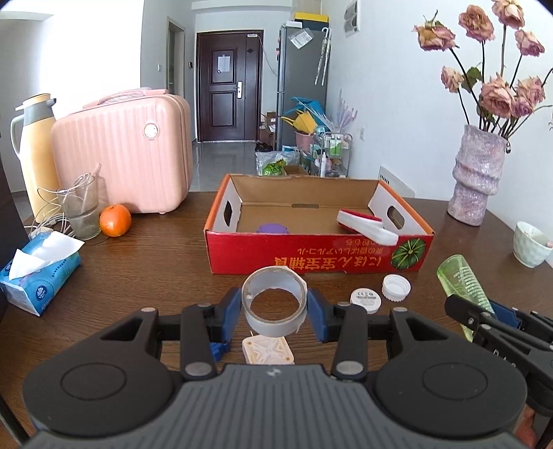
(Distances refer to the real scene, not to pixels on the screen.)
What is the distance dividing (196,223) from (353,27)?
84.96 inches

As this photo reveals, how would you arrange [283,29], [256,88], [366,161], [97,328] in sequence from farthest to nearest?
[256,88], [283,29], [366,161], [97,328]

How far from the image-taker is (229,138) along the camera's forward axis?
4534 mm

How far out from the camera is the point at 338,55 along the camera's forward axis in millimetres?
2096

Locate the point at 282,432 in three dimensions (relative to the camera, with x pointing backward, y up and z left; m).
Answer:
(-0.038, -0.039, -0.001)

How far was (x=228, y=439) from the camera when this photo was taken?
3.6cm

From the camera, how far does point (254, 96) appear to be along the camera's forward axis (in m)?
4.158

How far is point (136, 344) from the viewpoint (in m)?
0.066

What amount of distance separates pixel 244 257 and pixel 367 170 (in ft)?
5.190

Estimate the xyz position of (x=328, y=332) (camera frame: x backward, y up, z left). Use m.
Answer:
(-0.096, -0.041, -0.021)

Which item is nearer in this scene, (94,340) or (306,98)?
(94,340)

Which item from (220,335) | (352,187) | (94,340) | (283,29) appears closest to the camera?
(94,340)

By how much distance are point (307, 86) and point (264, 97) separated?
1.788 m

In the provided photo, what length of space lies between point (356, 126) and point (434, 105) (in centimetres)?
101.9

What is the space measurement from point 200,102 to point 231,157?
1.502 meters

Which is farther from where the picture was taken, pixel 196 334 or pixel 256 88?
pixel 256 88

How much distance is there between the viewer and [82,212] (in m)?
0.388

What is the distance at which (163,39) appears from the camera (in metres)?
2.351

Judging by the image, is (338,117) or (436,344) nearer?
(436,344)

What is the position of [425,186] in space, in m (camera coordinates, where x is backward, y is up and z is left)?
(-1.032, 0.200, -0.692)

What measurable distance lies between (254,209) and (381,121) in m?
1.321

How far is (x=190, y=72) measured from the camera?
3557 millimetres

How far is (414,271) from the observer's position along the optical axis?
1.207 feet
